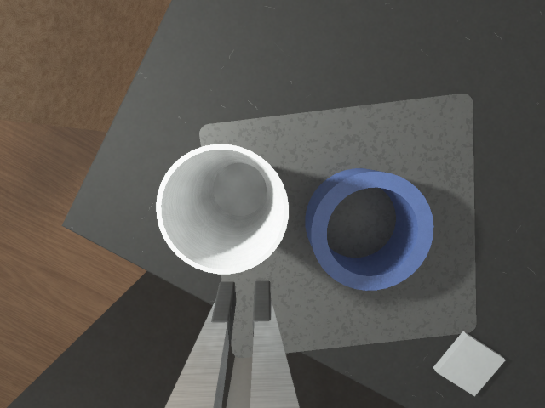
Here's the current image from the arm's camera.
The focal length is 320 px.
far object the point at <5, 376> vs the tile at <468, 364> = point at <5, 376>
depth of the cup at <222, 209> (inches) = 12.2
the point at <130, 280> camera distance (inches) = 45.8
farthest of the point at <71, 267> and the point at <387, 166> = point at <71, 267>
which farther the point at <77, 265> vs the point at <66, 61> = point at <77, 265>
estimated 3D distance, the point at <387, 166> to the tile at <468, 364> (inches) = 8.8
lens-to-point at <233, 214> distance (inches) = 12.2
